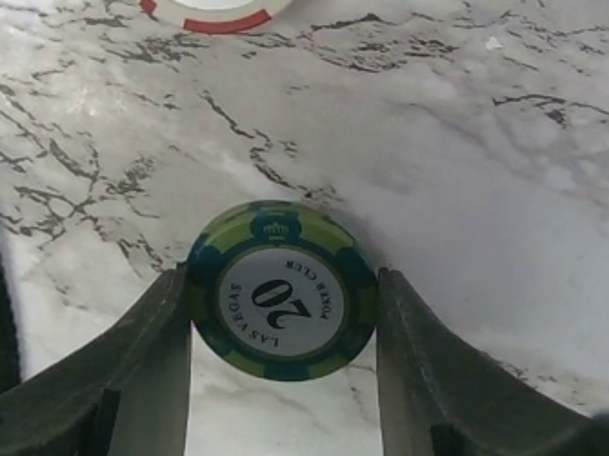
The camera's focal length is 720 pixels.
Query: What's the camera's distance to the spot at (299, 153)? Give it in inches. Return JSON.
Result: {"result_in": 5.7}
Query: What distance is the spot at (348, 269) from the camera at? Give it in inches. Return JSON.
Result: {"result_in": 5.7}
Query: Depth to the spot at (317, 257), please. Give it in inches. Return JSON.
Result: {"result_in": 5.7}
